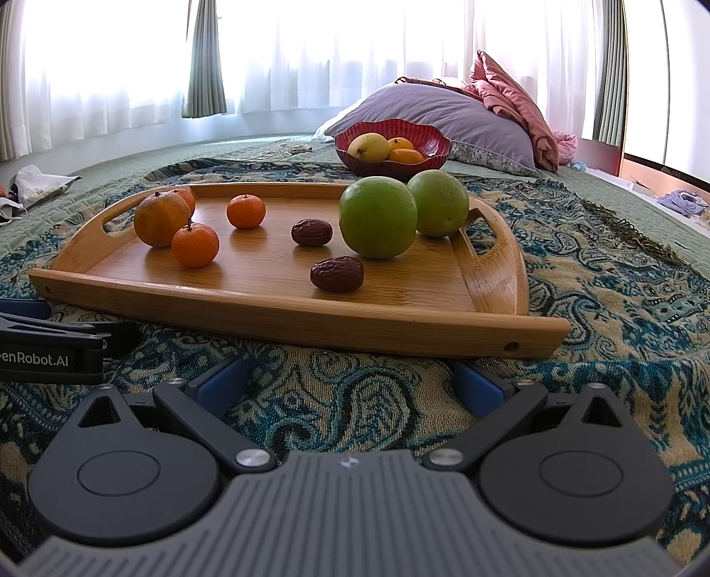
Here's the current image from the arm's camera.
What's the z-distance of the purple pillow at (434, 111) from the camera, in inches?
34.4in.
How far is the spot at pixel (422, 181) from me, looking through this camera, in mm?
Somewhere near 258mm.
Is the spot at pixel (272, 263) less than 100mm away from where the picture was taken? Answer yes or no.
no
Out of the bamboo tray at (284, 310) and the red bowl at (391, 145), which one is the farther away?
My answer is the red bowl.
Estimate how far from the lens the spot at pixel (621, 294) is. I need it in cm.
The camera is 20.6cm from the spot at pixel (621, 294).
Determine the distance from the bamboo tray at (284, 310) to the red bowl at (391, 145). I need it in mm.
The distance is about 512mm.
